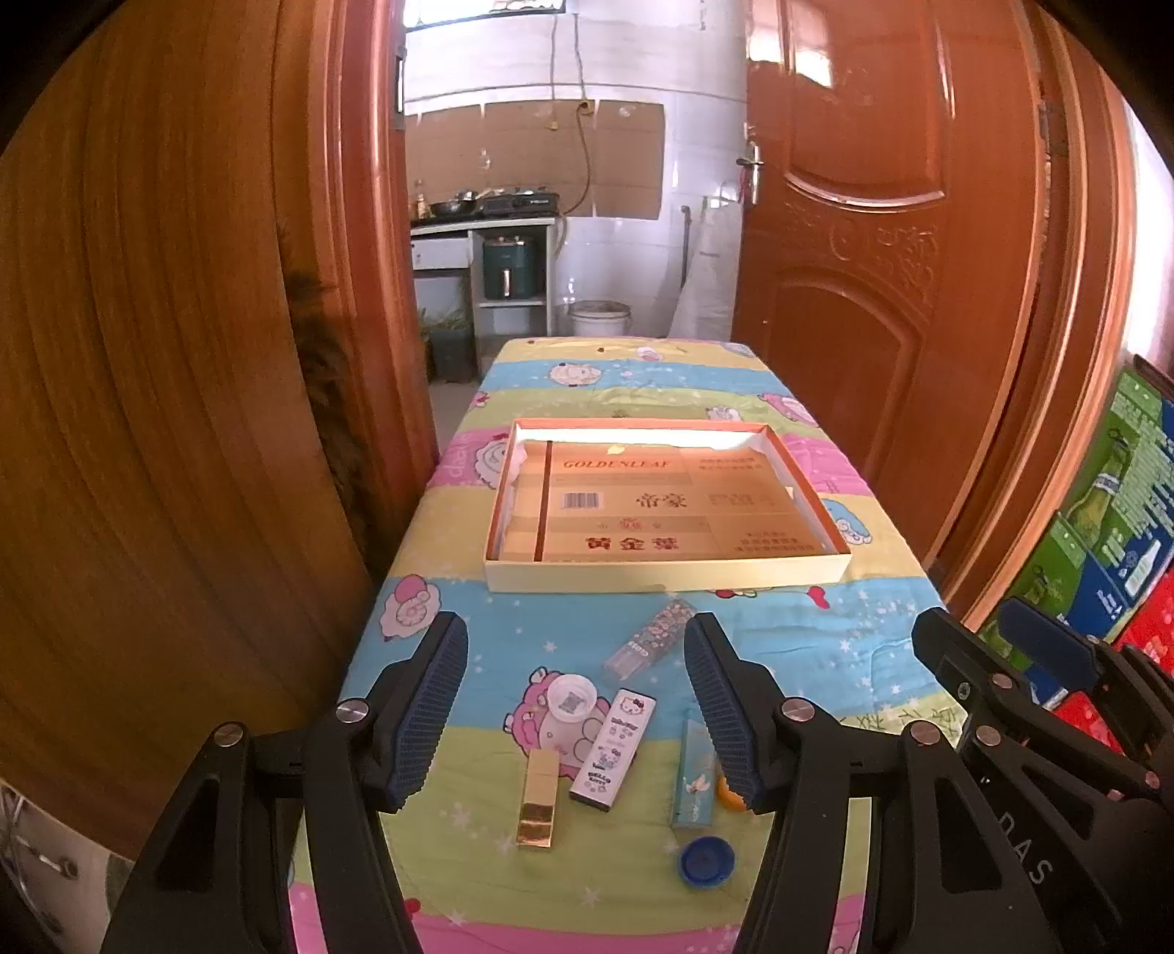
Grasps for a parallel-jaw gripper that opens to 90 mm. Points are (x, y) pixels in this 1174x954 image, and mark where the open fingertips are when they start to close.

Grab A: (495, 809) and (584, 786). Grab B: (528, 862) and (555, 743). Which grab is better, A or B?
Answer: B

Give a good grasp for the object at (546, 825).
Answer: [[506, 791], [575, 809]]

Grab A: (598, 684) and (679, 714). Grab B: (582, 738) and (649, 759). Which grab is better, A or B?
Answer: B

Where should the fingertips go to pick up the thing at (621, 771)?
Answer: [[578, 735], [652, 763]]

